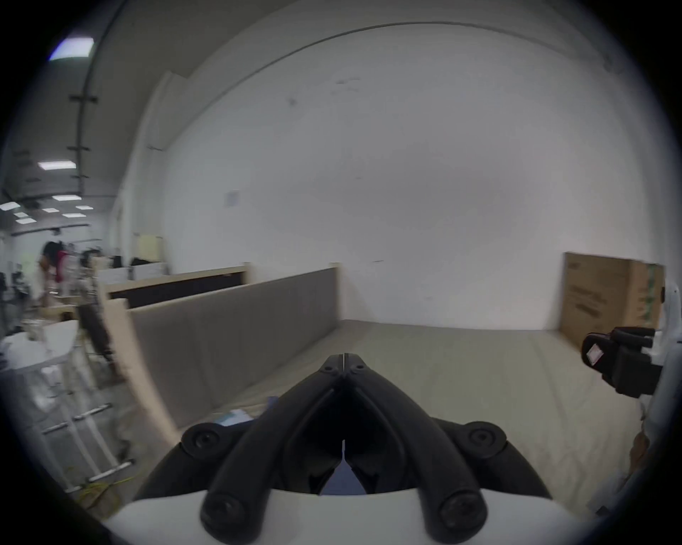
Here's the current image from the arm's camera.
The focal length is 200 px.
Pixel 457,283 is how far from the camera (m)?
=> I'd estimate 1.047 meters.
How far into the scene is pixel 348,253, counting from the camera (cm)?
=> The camera is 129.8 centimeters from pixel 348,253.
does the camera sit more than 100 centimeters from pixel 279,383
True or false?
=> false
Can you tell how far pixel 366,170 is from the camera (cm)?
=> The camera is 117.9 centimeters from pixel 366,170.
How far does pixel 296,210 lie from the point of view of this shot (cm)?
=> I'd say 141.8 centimeters.
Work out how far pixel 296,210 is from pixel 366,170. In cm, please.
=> 57.9 centimeters
